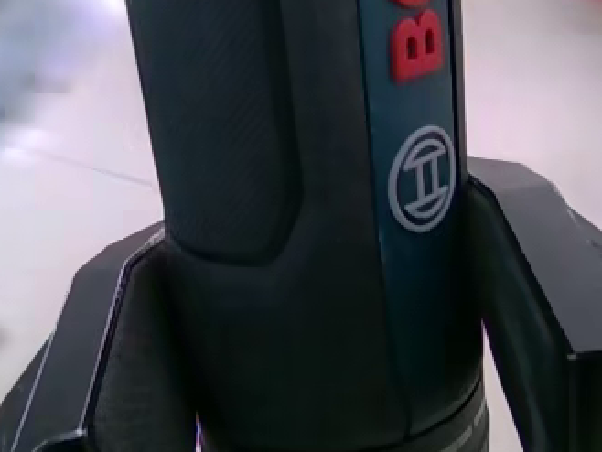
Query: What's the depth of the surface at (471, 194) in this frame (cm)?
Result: 8.0 cm, roughly.
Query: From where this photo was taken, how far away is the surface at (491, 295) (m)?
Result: 0.075 m from the camera.
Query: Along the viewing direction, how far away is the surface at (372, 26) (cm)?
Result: That's 6.4 cm.
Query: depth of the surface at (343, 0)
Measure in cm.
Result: 6.2 cm.
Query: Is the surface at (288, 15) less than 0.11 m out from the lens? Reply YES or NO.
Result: YES
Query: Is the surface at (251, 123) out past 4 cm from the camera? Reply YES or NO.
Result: YES
